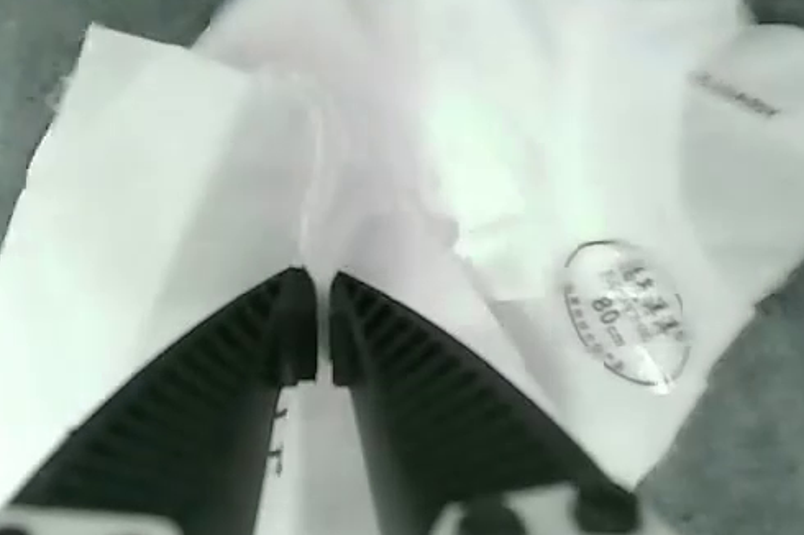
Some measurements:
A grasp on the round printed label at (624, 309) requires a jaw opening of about 0.8 in.
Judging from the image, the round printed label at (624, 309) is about 1.3 in long.
